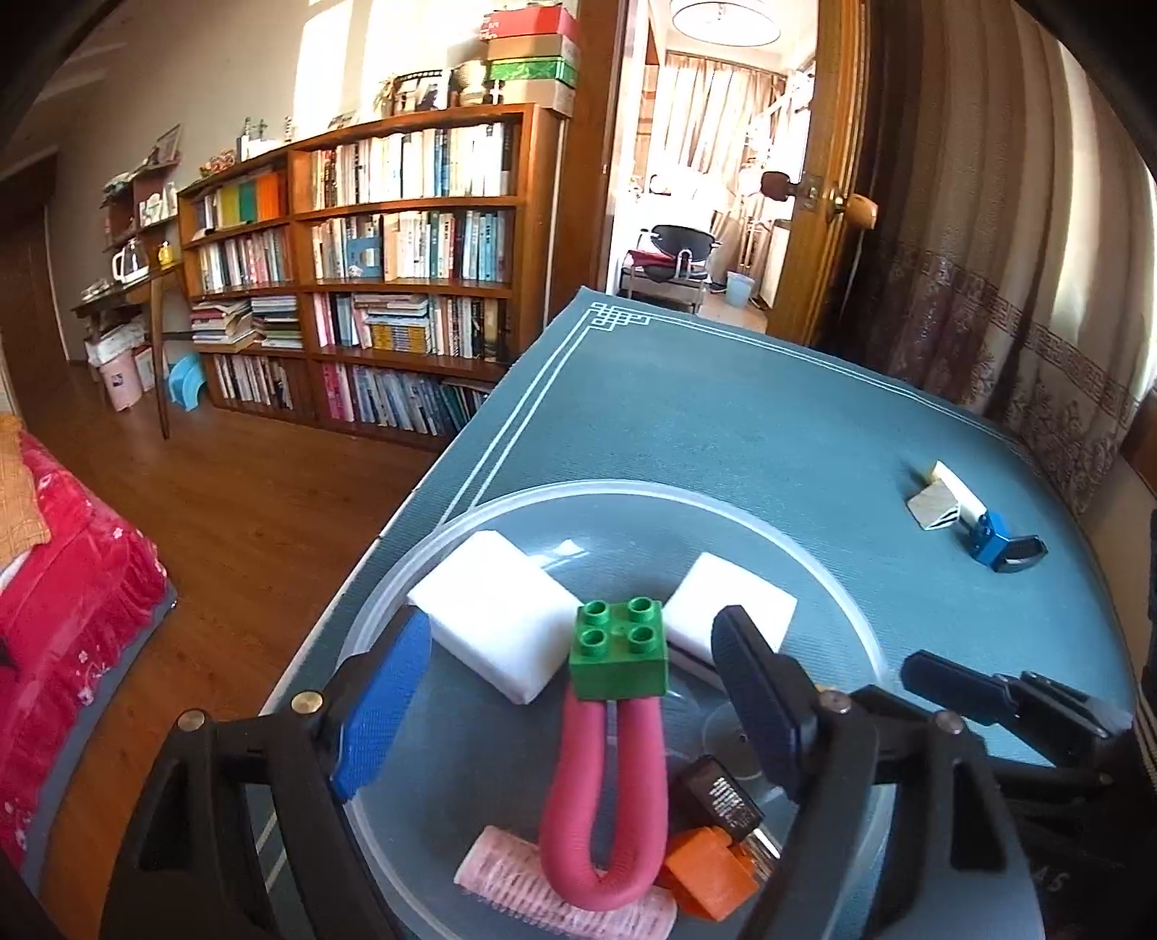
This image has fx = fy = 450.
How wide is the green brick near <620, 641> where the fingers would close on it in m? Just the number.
0.030

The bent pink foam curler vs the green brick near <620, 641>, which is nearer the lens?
bent pink foam curler

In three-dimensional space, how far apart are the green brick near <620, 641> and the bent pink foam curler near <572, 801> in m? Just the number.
0.054

